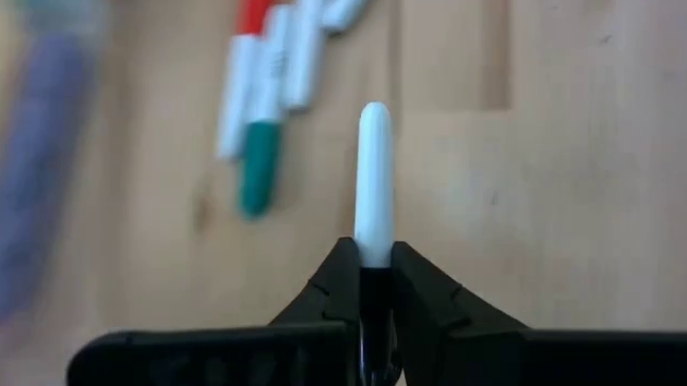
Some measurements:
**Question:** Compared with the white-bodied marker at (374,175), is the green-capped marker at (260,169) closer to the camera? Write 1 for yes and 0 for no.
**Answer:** 0

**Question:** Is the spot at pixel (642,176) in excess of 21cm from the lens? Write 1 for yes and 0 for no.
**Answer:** 0

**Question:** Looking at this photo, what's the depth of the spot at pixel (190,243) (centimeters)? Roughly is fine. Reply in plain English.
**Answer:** It's 15cm away.

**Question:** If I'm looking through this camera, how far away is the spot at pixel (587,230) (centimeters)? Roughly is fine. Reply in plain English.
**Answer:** Approximately 13cm.

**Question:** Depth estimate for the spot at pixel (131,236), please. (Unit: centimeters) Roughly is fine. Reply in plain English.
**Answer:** Somewhere near 15cm.

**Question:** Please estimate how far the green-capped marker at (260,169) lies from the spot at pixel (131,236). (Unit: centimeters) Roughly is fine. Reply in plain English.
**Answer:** I get 7cm.

